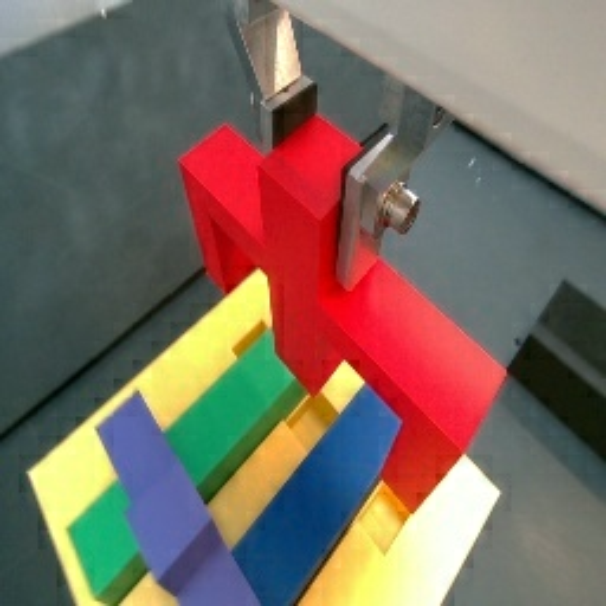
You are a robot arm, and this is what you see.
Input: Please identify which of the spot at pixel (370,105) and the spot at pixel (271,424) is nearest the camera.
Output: the spot at pixel (271,424)
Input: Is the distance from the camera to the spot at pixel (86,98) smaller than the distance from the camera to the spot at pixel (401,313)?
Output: no
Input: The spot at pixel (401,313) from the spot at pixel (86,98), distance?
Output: approximately 34.6 centimeters
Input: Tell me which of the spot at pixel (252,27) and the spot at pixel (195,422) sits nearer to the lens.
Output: the spot at pixel (252,27)
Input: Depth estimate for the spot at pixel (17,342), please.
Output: approximately 32.3 centimeters
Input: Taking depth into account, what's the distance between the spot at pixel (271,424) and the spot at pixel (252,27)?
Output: approximately 20.1 centimeters
